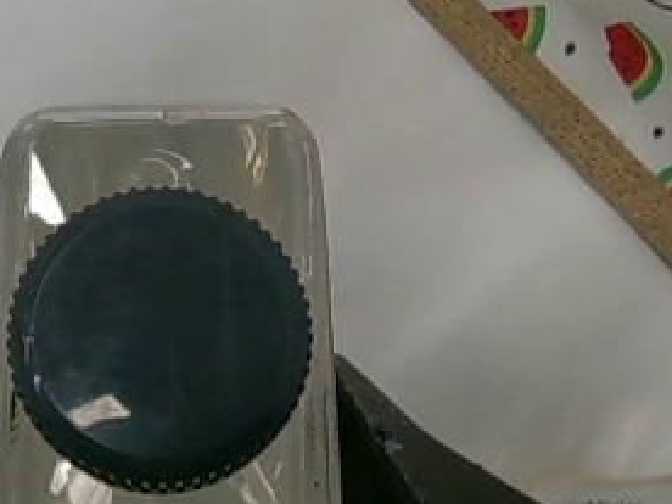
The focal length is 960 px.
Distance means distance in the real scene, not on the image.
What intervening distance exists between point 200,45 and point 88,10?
1.55 inches

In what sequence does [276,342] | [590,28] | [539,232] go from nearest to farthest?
[276,342] → [590,28] → [539,232]

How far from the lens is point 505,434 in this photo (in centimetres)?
29.1

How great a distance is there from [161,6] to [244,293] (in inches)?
9.08

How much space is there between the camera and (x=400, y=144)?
1.014 ft

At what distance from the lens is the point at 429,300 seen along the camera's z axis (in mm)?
298

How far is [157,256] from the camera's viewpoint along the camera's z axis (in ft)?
0.333

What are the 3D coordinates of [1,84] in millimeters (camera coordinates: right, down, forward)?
(-109, -55, 298)

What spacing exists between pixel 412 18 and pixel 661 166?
0.295 feet

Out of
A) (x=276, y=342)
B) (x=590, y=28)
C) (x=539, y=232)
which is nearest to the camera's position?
(x=276, y=342)

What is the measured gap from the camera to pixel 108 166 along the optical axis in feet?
0.393

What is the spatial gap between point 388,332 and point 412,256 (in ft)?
0.082

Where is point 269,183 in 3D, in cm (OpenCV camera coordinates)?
(-0.9, -0.9, 12.2)

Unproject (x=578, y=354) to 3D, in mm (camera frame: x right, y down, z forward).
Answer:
(71, 31, 300)

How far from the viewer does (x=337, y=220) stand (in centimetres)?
30.1

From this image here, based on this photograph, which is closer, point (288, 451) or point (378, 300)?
point (288, 451)

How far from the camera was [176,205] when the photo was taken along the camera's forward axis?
0.103m

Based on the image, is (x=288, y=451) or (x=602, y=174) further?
(x=602, y=174)

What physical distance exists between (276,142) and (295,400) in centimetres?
3.7

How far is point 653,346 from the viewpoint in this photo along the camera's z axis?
30.3cm

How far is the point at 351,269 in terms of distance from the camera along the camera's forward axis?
297mm

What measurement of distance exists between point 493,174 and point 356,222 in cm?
4.6

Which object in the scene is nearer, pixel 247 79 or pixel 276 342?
pixel 276 342
